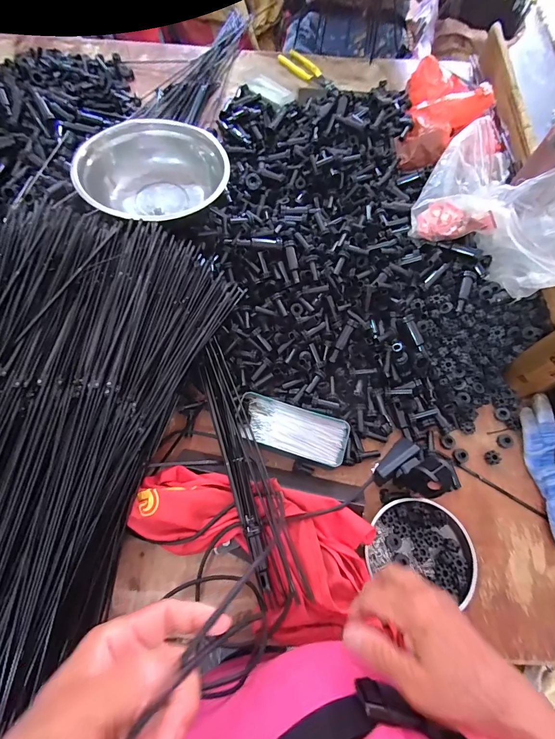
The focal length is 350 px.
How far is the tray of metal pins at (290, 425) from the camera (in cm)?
47.3
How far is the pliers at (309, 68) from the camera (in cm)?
80.8
